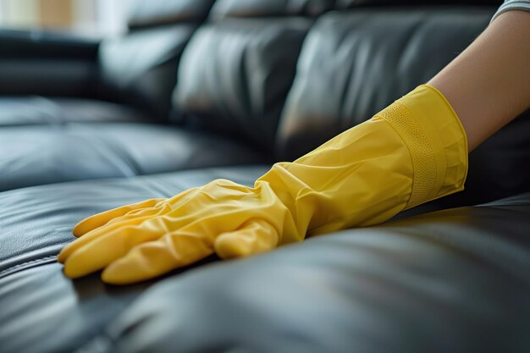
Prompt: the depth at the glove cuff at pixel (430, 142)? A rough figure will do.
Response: ~610 mm.

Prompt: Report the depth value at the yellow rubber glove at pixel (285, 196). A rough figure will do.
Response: ~609 mm.

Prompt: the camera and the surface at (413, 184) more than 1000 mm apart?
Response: No.

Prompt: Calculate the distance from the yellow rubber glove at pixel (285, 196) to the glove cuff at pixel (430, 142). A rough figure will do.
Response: ~111 mm.

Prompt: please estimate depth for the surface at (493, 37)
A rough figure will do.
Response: ~655 mm.

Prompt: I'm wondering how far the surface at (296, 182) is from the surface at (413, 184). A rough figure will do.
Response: ~84 mm.

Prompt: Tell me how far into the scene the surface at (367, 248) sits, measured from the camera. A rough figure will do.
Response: ~504 mm.

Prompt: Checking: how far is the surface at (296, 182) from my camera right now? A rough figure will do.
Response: ~608 mm.

